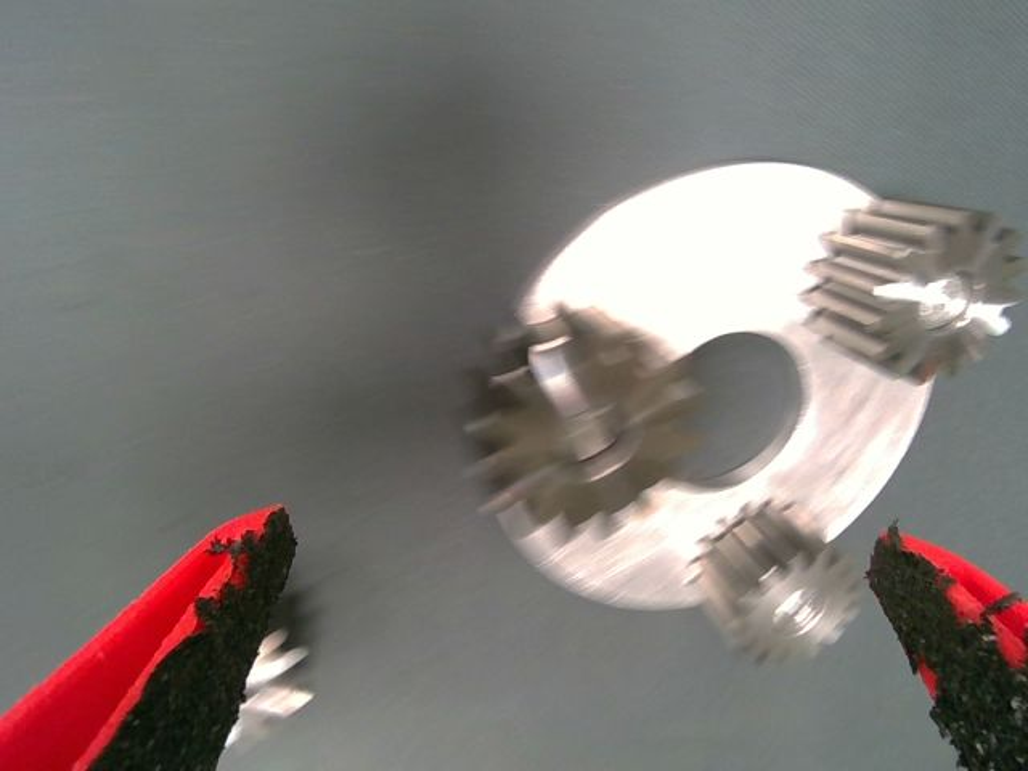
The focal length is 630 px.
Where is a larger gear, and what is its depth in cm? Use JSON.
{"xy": [575, 429], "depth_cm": 14.1}
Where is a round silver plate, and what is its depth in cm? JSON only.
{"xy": [697, 261], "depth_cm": 15.9}
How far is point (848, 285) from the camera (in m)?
0.158
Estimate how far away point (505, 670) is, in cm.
20.6
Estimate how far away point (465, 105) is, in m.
0.137
